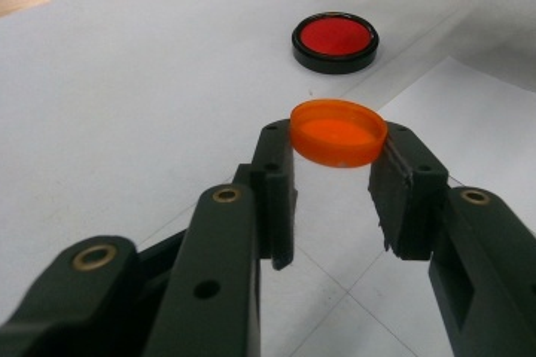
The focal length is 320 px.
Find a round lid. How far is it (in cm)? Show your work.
Location: (334, 36)
Endpoints: (292, 43), (377, 43)
Size in the image = 377 − 292 = 85 px
True size ≈ 6.5 cm
Distance = focal length × true size ÷ size in the image = 320 × 6.5 ÷ 85 = 24.5 cm
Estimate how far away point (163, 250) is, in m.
0.075
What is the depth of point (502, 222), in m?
0.070
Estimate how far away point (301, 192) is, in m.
0.184
